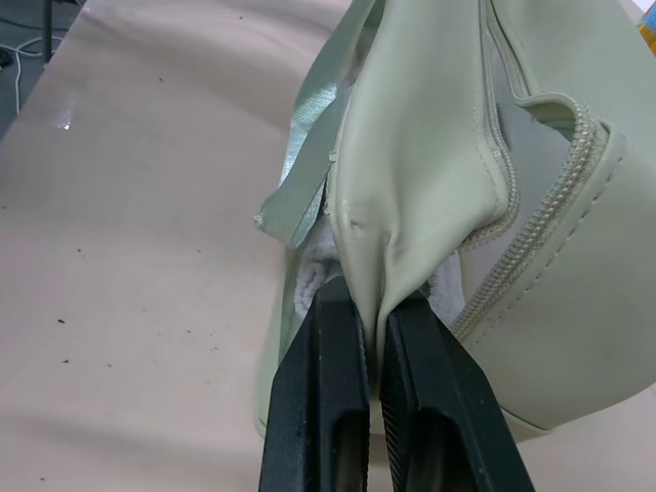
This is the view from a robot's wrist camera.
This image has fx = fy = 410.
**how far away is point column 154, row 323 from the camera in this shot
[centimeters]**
Estimated at 18.4 centimeters.

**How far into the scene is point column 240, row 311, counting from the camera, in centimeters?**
19.7 centimeters or so.

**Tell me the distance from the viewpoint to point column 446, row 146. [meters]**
It's about 0.090 meters away.

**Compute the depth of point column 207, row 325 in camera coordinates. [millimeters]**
189 millimeters, roughly.

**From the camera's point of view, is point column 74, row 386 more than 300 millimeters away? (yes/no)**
no

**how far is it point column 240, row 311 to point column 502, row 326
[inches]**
Looks like 5.3 inches.

